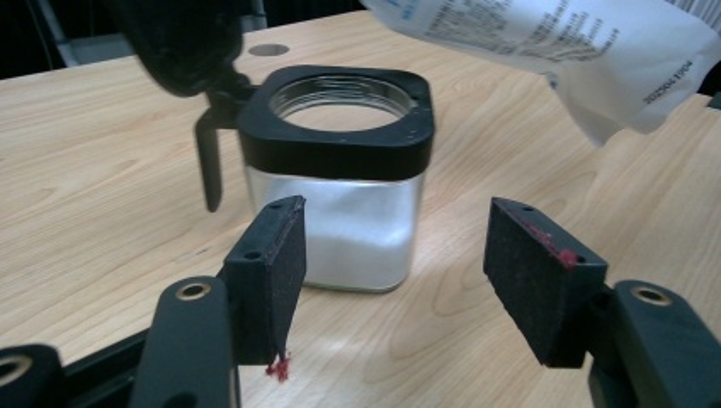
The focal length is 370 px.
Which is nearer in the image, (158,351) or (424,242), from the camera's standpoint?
(158,351)

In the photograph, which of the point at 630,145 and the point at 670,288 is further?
the point at 630,145

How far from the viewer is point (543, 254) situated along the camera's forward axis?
0.245ft

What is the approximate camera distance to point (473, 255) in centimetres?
19.5

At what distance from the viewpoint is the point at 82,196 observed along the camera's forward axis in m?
0.227

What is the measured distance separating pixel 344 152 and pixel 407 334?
3.36 inches

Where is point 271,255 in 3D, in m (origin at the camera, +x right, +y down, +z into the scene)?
(-0.018, 0.010, 0.072)

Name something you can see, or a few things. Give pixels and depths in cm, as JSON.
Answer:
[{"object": "jar", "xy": [340, 179], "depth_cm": 13.1}]

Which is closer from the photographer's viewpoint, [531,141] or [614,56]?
[614,56]

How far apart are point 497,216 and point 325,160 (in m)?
0.060

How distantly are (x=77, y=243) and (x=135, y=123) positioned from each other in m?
0.141

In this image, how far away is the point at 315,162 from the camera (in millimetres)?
128

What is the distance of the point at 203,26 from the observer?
0.127m

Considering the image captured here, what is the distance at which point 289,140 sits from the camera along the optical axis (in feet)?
0.405

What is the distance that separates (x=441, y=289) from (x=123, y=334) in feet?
0.468

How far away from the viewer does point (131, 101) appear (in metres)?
0.333

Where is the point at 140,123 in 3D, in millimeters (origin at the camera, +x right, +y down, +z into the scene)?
(-182, -67, 302)

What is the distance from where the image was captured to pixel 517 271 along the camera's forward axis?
0.085 metres
